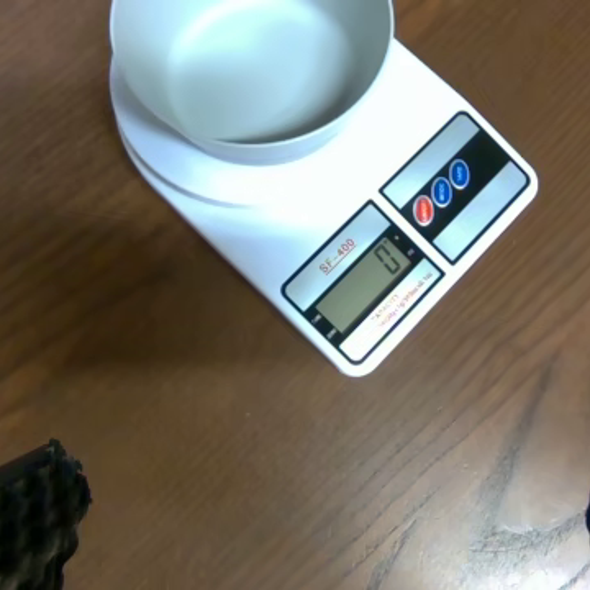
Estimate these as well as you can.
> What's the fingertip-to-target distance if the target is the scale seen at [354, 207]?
19.6 cm
